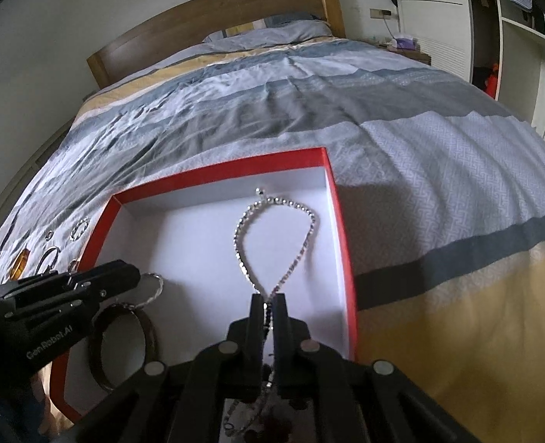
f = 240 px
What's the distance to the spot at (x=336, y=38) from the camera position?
The depth is 89.9cm.
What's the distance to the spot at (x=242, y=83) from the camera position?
The depth is 50.0cm.
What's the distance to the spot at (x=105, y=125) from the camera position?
The depth is 70.8cm.
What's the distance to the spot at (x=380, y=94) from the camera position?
The depth is 30.3cm.
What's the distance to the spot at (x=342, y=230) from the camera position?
The depth is 11.7cm.
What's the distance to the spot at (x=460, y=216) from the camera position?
The depth is 13.6cm.
